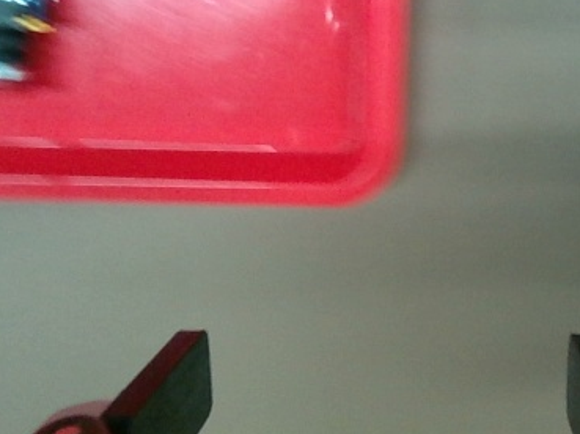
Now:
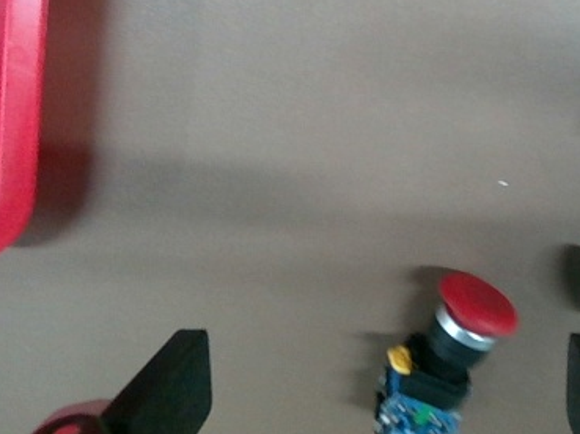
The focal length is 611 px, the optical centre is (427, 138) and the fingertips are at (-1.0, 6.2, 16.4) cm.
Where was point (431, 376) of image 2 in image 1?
out of view
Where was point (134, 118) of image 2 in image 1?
[442, 92]
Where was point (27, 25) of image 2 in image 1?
[381, 44]
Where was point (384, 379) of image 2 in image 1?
out of view
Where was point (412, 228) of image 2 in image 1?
out of view
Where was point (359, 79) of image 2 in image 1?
out of view
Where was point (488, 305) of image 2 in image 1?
out of view
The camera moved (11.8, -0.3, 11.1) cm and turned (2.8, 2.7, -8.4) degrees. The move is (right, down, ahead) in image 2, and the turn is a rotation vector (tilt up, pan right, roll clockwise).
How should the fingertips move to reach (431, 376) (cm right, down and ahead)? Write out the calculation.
Same point in image 1: out of view, so can't triangulate
Estimated depth ≈ 26.7 cm
Right of the camera = (x - centre x) × depth / focal length = (431 - 427) × 26.7 / 611 = 0.2 cm
Down from the camera = (y - centre y) × depth / focal length = (376 - 138) × 26.7 / 611 = 10.4 cm
From the fingertips = (right, down, depth) - fingertips = (0.2, 10.4, 26.7) - (-1.0, 6.2, 16.4) = (1.2, 4.2, 10.3) cm
Is that point where the fingertips would close? no
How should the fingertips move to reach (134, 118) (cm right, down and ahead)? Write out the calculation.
Same point in image 1: (442, 92)
Lens distortion: small
Corrected for the turn = (442, 92) rotated by (-2.8, -2.7, 8.4) degrees = (418, 122)
Disparity in x = 418 - 134 = 284 px
Pixels from centre = 418 - 427 = -9 px
Depth = (focal length × move right - pixels from centre × move ahead) / disparity = (611 × 11.8 - (-9) × 11.1) / 284 = (7209.8 - (-99.9)) / 284 = 7309.7 / 284 = 25.7 cm
Right of the camera = (x - centre x) × depth / focal length = (134 - 427) × 25.7 / 611 = -12.3 cm
Down from the camera = (y - centre y) × depth / focal length = (118 - 138) × 25.7 / 611 = -0.8 cm
From the fingertips = (right, down, depth) - fingertips = (-12.3, -0.8, 25.7) - (-1.0, 6.2, 16.4) = (-11.3, -7.0, 9.3) cm
Is that point where the fingertips would close? no
